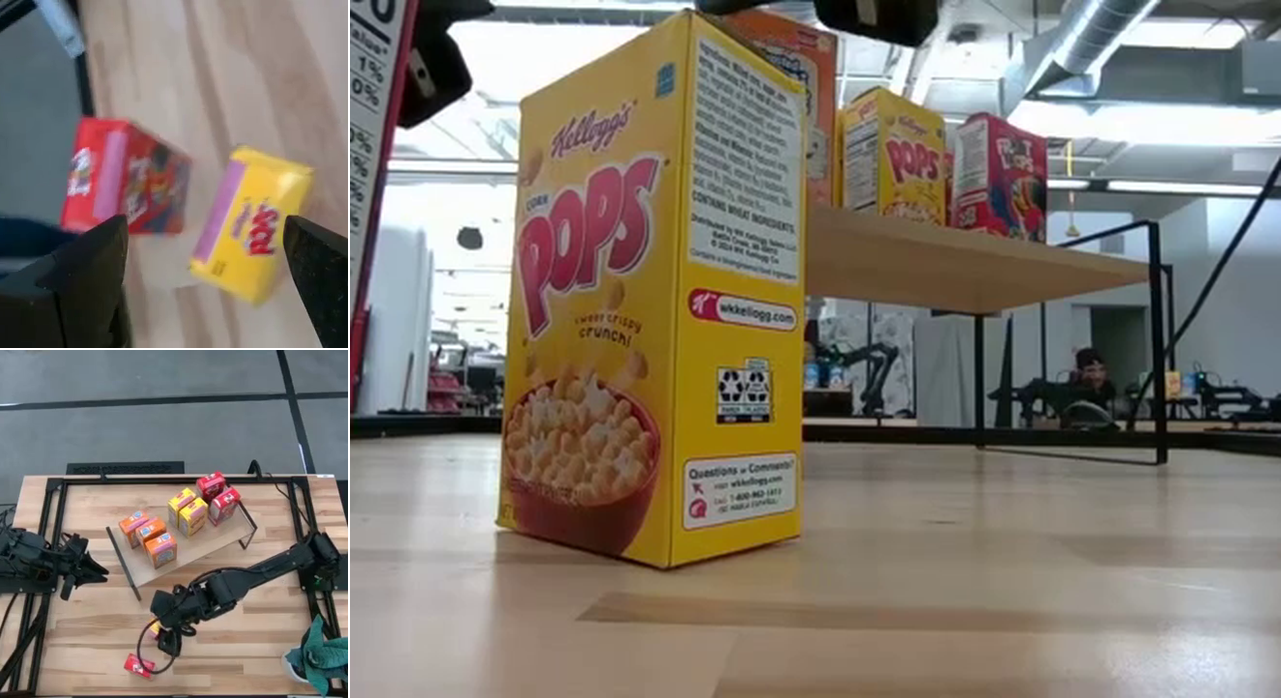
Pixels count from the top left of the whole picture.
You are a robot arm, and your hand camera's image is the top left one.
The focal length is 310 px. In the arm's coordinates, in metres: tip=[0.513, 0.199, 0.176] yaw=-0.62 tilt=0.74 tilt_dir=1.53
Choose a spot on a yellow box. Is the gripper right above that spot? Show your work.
Yellow box: at (253, 227)
Going straight down, the gripper lands at: (234, 233)
Error right in the picture: about 0.008 m
Error up in the picture: about 0.002 m
Picture right, in the arm's axes = (cos(yaw), sin(yaw)) = (cos(-0.62), sin(-0.62)) = (0.814, -0.581)
Picture up, in the arm's axes = (-sin(yaw), cos(yaw)) = (0.581, 0.814)
Move = error right * picture right + error up * picture up = 0.008 * (0.814, -0.581) + 0.002 * (0.581, 0.814) = (0.008, -0.003) m
New position = tip + move = (0.513, 0.199) + (0.008, -0.003) = (0.521, 0.196) m
Length of the move = sqrt(0.008^2 + (-0.003)^2) = 0.009 m
Lined up (within 0.02 m)? 0.009 < 0.02, so yes
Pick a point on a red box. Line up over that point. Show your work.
Red box: at (123, 188)
Going straight down, the gripper lands at: (234, 233)
Error right in the picture: about -0.079 m
Error up in the picture: about 0.032 m
Picture right, in the arm's axes = (cos(yaw), sin(yaw)) = (cos(-0.62), sin(-0.62)) = (0.814, -0.581)
Picture up, in the arm's axes = (-sin(yaw), cos(yaw)) = (0.581, 0.814)
Move = error right * picture right + error up * picture up = -0.079 * (0.814, -0.581) + 0.032 * (0.581, 0.814) = (-0.046, 0.072) m
New position = tip + move = (0.513, 0.199) + (-0.046, 0.072) = (0.467, 0.271) m
Length of the move = sqrt((-0.046)^2 + 0.072^2) = 0.085 m
Lined up before the move (within 0.02 m)? 0.085 >= 0.02, so no
